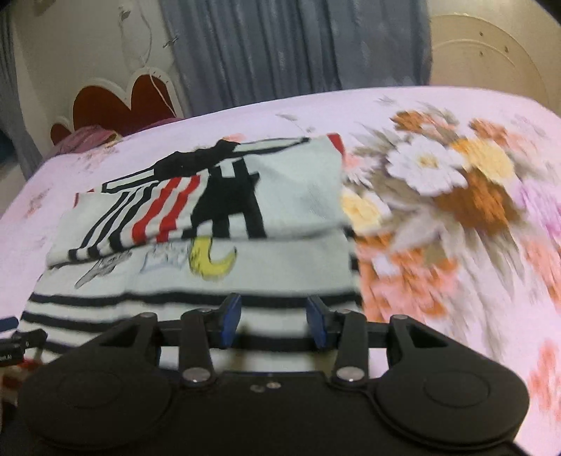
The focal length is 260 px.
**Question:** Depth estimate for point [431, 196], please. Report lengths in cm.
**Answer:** 25.4

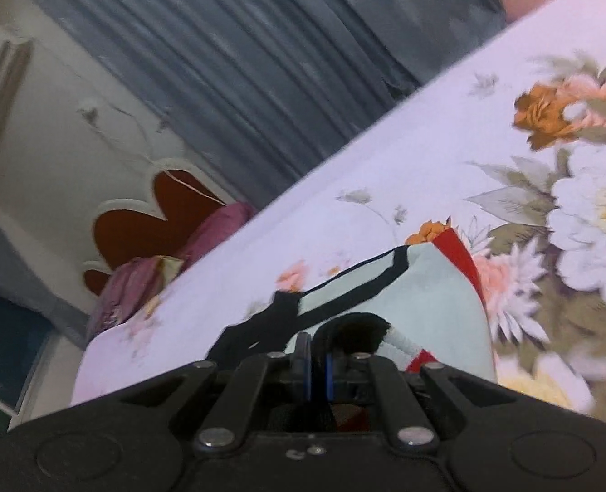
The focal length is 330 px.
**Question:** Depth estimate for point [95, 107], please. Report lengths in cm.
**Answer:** 141.7

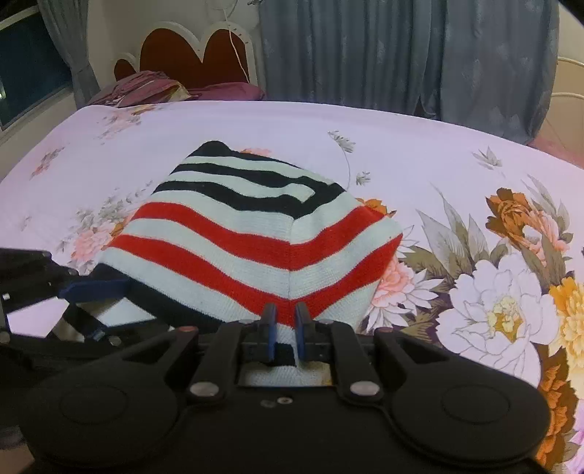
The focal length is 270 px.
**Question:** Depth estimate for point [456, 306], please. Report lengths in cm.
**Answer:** 17.7

